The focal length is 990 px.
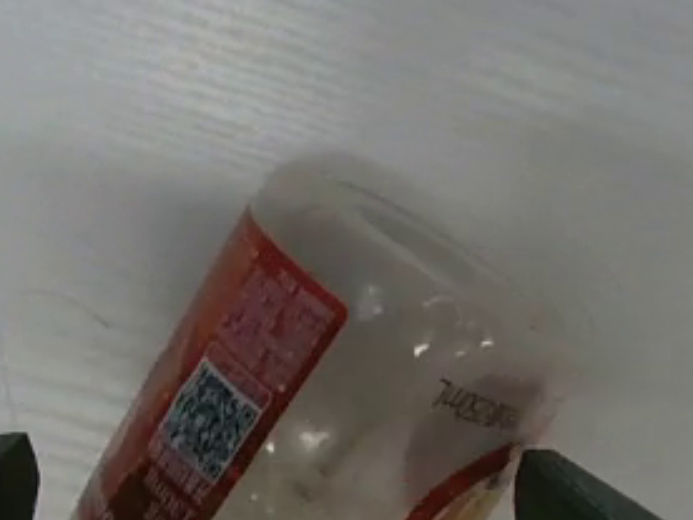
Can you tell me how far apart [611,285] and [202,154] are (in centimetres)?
7.9

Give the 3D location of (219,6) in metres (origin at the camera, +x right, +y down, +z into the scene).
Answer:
(-0.022, -0.044, 0.178)

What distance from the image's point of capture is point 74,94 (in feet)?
0.60

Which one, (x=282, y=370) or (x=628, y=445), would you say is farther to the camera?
(x=628, y=445)

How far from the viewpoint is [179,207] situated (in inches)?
7.28

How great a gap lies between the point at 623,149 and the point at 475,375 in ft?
0.20

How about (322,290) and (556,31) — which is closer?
(322,290)

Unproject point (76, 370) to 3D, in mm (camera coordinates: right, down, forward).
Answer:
(-53, 22, 192)

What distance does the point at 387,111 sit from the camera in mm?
180

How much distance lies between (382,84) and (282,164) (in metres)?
0.02

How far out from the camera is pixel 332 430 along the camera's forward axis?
5.41 inches

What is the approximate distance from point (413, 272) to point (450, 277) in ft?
0.10

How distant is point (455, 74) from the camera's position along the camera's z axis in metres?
0.18

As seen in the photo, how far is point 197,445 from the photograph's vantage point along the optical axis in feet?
0.45

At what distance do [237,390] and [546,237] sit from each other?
7.3cm

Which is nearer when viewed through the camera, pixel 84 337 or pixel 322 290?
pixel 322 290

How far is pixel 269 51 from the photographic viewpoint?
0.18 m

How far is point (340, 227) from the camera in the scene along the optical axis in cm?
14.2

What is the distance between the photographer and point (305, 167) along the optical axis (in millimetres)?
182

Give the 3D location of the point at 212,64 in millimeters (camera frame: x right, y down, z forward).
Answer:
(-24, -35, 180)

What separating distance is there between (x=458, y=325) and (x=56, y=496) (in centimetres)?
10.2
